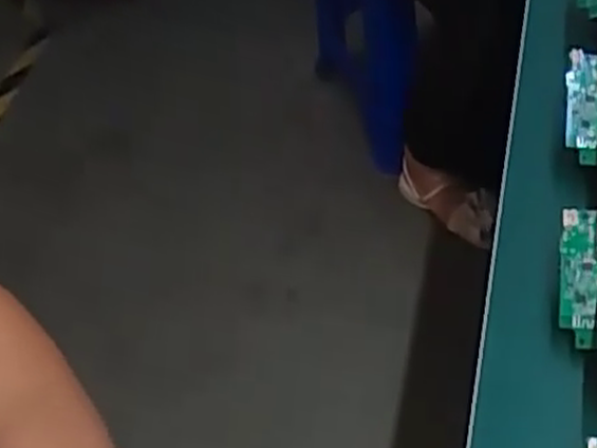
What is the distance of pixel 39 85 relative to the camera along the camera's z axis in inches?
73.46

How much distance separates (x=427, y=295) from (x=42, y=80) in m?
0.94

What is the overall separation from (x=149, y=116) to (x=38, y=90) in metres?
0.23

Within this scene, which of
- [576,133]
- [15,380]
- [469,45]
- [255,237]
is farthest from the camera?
[255,237]

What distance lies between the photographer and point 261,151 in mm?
1773

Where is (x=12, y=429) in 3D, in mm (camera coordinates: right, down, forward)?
(-110, 81, 344)

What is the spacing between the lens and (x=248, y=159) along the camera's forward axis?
179.2 cm

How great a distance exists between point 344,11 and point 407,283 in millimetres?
525

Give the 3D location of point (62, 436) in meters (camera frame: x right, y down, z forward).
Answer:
(-0.092, 0.085, 0.347)

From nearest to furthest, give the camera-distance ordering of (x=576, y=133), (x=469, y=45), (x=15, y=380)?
1. (x=15, y=380)
2. (x=576, y=133)
3. (x=469, y=45)

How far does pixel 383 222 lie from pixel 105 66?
2.381 ft

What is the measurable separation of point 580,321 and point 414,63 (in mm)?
1202

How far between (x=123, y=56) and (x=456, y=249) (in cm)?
86.6

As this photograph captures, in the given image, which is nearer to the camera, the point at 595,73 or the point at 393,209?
the point at 595,73

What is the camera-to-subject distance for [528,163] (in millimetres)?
471

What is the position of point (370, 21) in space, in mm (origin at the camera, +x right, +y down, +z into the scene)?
(136, -373, 1555)

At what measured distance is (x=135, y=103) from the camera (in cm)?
185.5

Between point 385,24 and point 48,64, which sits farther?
point 48,64

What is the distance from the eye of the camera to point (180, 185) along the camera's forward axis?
1832 mm

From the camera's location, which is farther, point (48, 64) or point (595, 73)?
point (48, 64)

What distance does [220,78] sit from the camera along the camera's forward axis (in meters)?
1.85

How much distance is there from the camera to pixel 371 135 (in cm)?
162.8

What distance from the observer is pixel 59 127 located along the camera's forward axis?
73.91 inches
